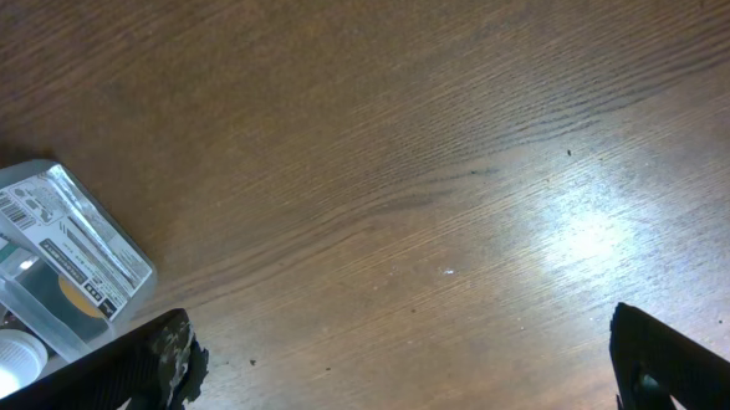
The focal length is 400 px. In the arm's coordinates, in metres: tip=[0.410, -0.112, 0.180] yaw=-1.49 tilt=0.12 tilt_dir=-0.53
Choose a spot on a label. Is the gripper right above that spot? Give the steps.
Label: at (44, 204)
Where the gripper would land: (369, 145)
Offset right in the picture: about -0.187 m
Offset up in the picture: about -0.023 m
Picture right, in the arm's axes = (cos(yaw), sin(yaw)) = (cos(-1.49), sin(-1.49)) = (0.081, -0.997)
Picture up, in the arm's axes = (-sin(yaw), cos(yaw)) = (0.997, 0.081)
Move = offset right * picture right + offset up * picture up = -0.187 * (0.081, -0.997) + (-0.023) * (0.997, 0.081) = (-0.038, 0.185) m
Target = tip + move = (0.410, -0.112) + (-0.038, 0.185) = (0.372, 0.073) m
Distance to move = sqrt((-0.038)^2 + 0.185^2) = 0.189 m
Lined up (within 0.02 m)? 0.189 >= 0.02, so no
